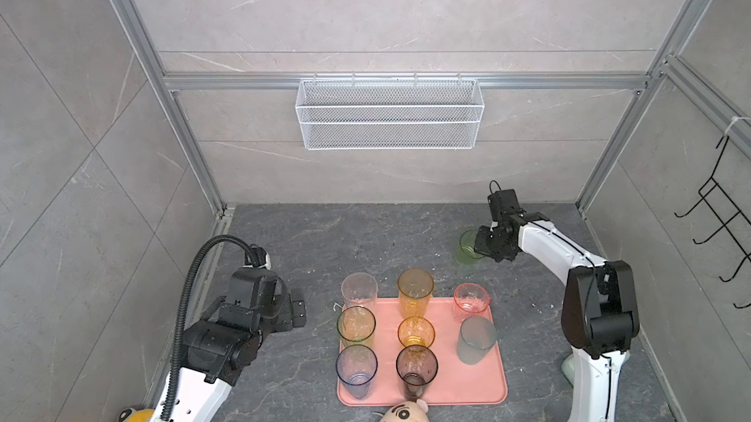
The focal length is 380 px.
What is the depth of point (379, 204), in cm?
123.8
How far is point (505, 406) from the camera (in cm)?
84.2
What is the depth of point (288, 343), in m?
0.933
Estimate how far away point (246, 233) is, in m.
1.167
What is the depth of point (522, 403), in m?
0.845
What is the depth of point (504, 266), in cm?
109.0
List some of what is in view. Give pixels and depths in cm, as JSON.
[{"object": "dark grey glass", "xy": [415, 374], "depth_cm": 86.8}, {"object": "short yellow glass", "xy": [413, 330], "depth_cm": 91.0}, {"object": "tall blue glass", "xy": [357, 367], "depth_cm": 85.3}, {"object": "tall yellow glass", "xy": [418, 285], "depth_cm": 87.4}]
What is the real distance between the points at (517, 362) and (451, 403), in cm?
19.3
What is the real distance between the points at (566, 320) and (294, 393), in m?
0.595
